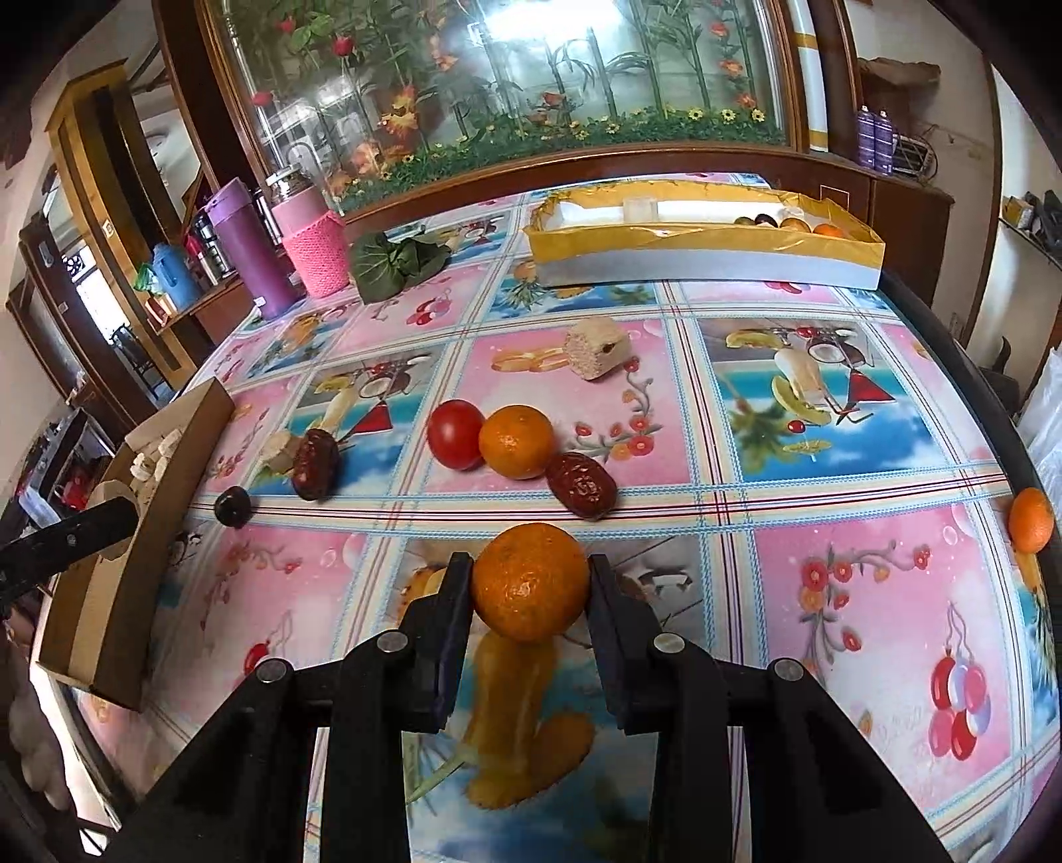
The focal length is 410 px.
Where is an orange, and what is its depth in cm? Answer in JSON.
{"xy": [531, 585], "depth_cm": 10.7}
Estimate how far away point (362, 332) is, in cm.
33.9
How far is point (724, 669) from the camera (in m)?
0.068
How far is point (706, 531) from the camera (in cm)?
14.4
